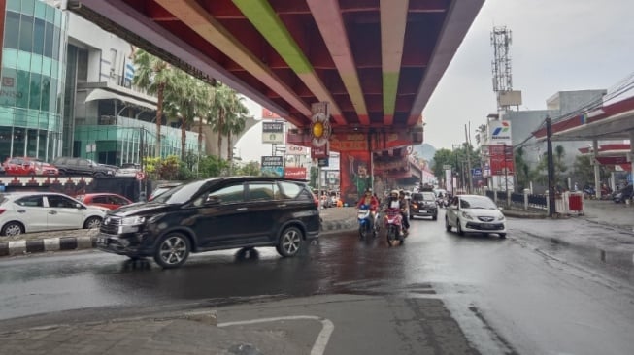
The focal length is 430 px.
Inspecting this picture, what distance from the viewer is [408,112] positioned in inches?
996

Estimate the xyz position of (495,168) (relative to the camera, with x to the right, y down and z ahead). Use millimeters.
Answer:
(14822, -765, 35656)

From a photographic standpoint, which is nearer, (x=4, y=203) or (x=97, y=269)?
(x=97, y=269)

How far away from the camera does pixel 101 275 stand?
7.70 meters

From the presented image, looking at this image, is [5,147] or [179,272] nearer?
[179,272]

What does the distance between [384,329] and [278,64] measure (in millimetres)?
11645

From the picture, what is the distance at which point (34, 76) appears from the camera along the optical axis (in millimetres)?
37312

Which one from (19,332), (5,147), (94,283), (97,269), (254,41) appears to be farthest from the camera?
(5,147)

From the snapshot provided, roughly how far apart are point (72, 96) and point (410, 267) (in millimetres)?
50593

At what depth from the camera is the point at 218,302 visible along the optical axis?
6.00 metres

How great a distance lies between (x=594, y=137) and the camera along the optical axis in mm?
34688

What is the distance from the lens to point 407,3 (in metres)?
9.32

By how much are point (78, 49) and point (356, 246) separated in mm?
49962

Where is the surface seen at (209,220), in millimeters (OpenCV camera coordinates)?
(-2194, 880, 8750)

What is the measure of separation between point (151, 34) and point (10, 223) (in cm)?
776

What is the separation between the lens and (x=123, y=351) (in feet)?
11.8

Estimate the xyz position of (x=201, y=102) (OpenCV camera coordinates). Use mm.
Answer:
(-8612, -5608, 32031)

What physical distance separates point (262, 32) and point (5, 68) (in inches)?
1329

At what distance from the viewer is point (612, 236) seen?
1596 centimetres

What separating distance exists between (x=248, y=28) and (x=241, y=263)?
280 inches

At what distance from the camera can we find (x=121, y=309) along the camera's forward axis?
18.4 feet

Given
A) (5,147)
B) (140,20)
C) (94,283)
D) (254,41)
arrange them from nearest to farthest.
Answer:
(94,283), (140,20), (254,41), (5,147)
